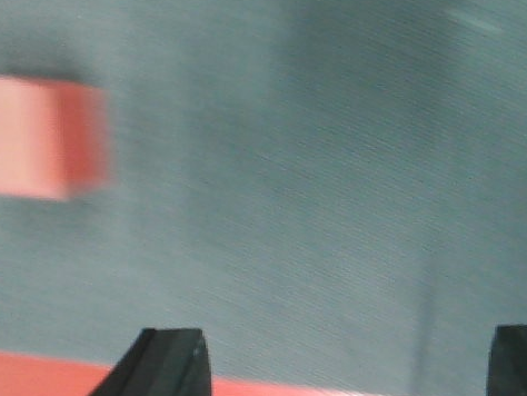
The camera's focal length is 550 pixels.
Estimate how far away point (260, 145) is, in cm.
19.4
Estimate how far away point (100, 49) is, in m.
0.193
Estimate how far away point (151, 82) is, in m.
0.194
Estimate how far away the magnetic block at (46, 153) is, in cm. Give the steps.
Actual span ≈ 4.2 cm
Opposite edges: (46, 79), (46, 198)
Span in the image = 198 − 79 = 119 px
Distance = focal length × actual span ÷ span in the image = 550 × 4.2 ÷ 119 = 19.4 cm
